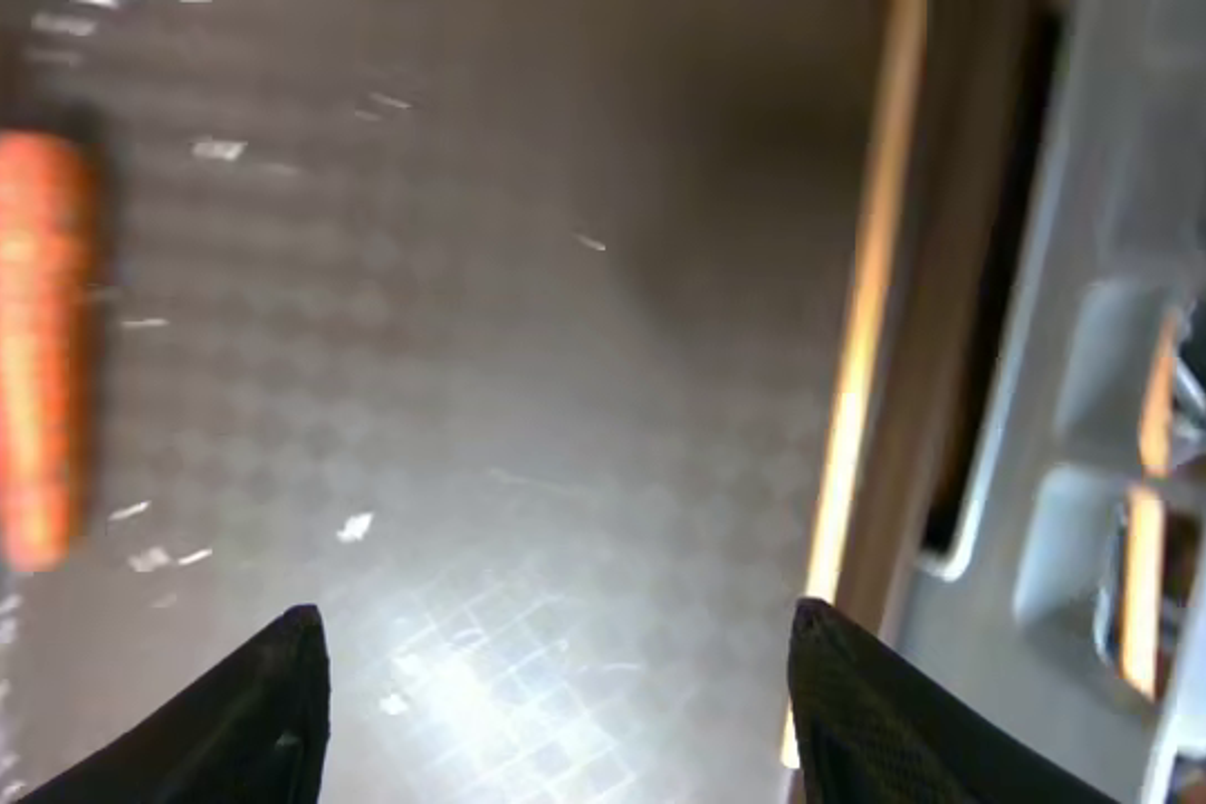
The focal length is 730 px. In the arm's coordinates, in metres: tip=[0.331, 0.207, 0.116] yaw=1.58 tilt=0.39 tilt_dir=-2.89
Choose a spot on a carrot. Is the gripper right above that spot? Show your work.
Carrot: at (25, 188)
Spot straight below the gripper: (605, 493)
Offset right in the image ≈ -0.166 m
Offset up in the image ≈ 0.089 m
Image right, in the arm's axes = (cos(yaw), sin(yaw)) = (cos(1.58), sin(1.58)) = (-0.009, 1.000)
Image up, in the arm's axes = (-sin(yaw), cos(yaw)) = (-1.000, -0.009)
Move = offset right · image right + offset up · image up = -0.166 · (-0.009, 1.000) + 0.089 · (-1.000, -0.009) = (-0.088, -0.167) m
New position = tip + move = (0.331, 0.207) + (-0.088, -0.167) = (0.243, 0.040) m
Distance to move = √((-0.088)² + (-0.167)²) = 0.189 m
Lined up (within 0.02 m)? 0.189 ≥ 0.02, so no
